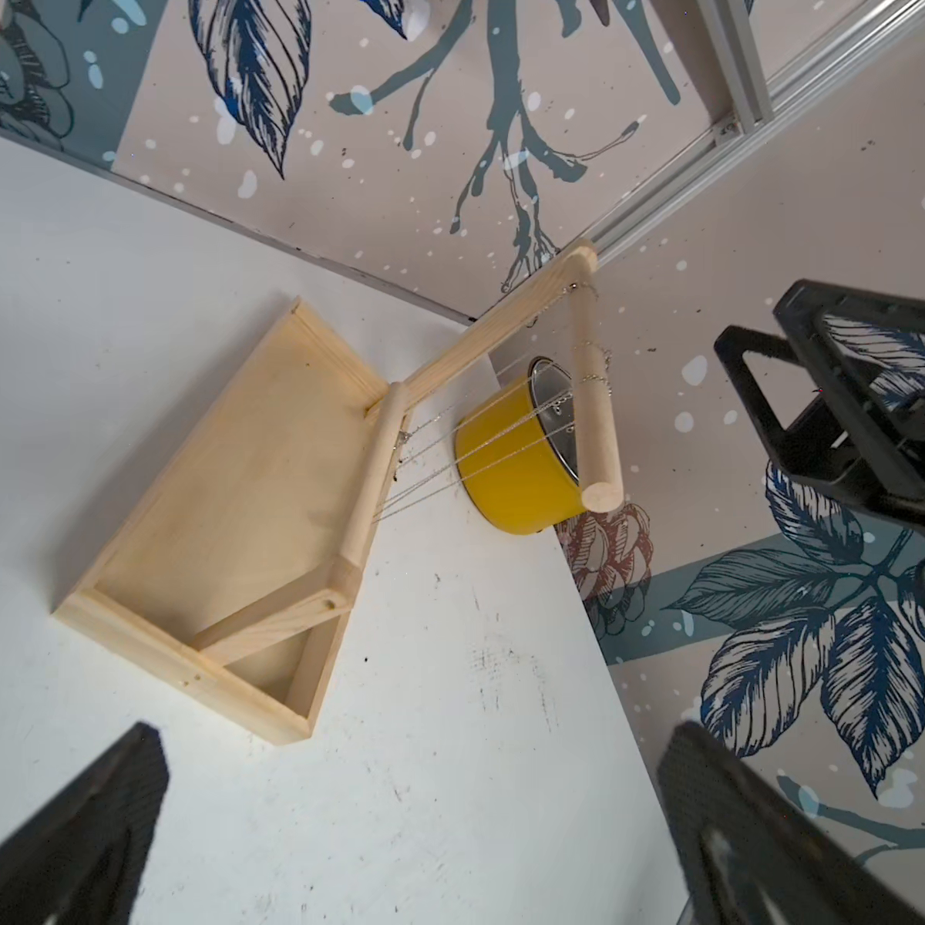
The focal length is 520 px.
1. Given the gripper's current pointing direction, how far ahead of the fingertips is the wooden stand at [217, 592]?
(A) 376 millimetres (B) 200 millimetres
B
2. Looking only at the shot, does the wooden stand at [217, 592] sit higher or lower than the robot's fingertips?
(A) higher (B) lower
A
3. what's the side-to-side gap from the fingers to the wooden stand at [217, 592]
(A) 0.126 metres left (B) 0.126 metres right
A
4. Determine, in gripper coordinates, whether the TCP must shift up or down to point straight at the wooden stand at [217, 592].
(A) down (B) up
A
